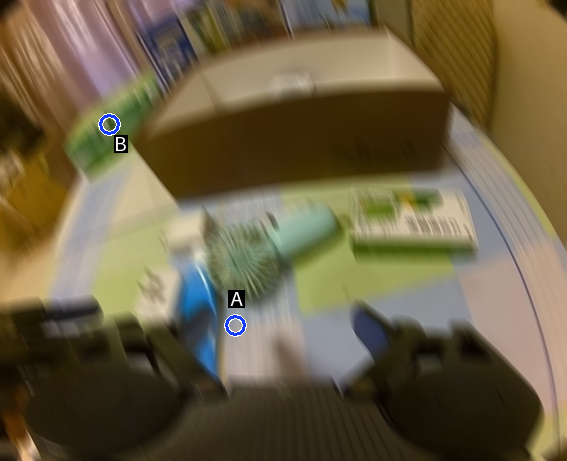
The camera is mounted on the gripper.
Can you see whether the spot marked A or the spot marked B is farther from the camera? the spot marked B
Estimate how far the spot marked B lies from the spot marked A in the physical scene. approx. 51.1 centimeters
